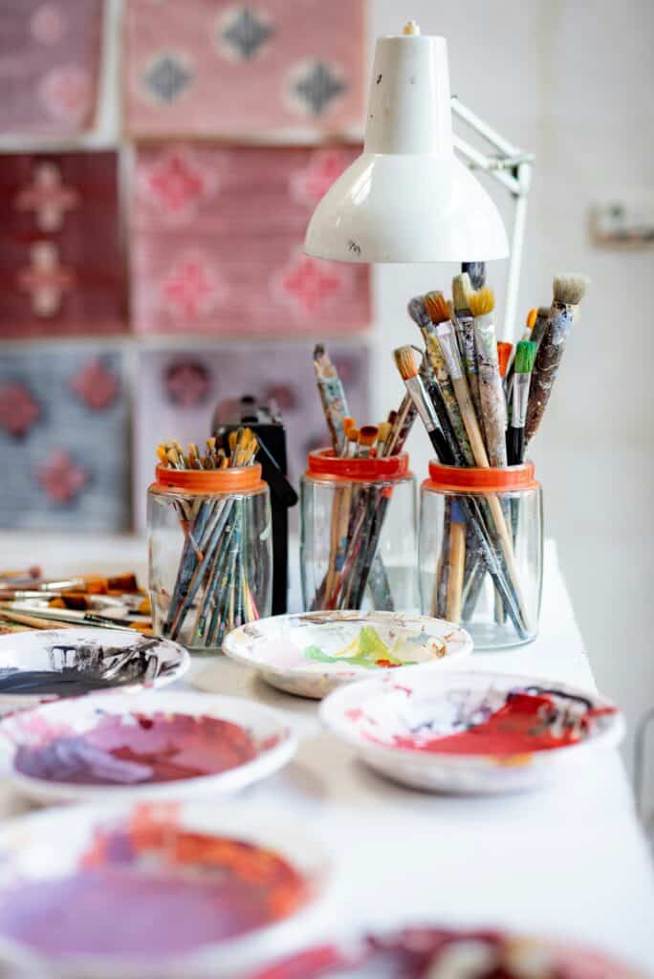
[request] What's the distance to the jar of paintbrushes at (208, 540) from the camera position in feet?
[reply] 5.3 ft
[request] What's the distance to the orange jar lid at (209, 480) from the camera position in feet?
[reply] 5.3 ft
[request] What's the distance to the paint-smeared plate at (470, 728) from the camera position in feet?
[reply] 4.6 ft
